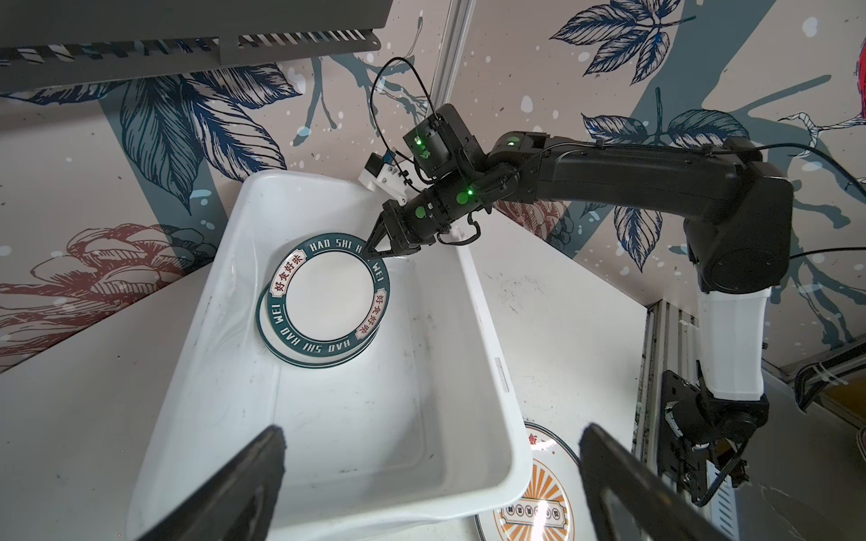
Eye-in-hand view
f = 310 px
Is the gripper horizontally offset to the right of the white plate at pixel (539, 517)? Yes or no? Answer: No.
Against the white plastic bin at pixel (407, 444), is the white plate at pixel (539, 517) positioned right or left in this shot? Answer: Right.
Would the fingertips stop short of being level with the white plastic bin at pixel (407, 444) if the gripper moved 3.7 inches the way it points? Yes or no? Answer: Yes.
